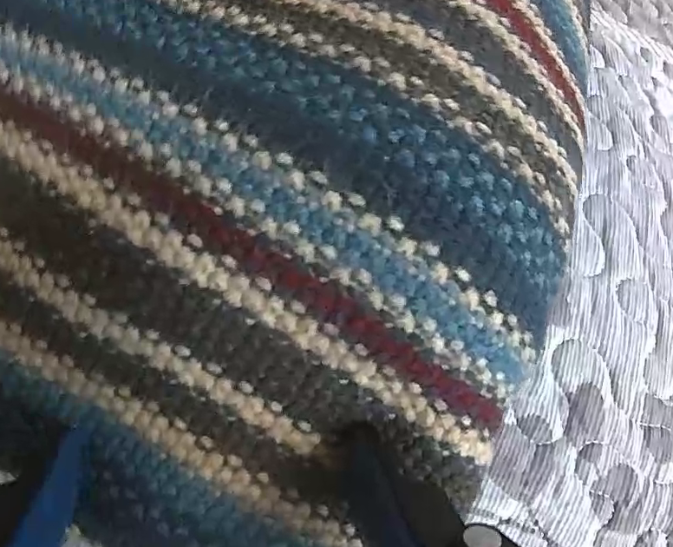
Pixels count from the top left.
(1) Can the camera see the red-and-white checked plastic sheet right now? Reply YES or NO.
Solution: NO
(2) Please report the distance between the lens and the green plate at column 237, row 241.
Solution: The camera can't see the green plate from here.
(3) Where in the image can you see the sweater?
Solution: column 175, row 186
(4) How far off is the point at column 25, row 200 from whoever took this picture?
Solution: ~107mm
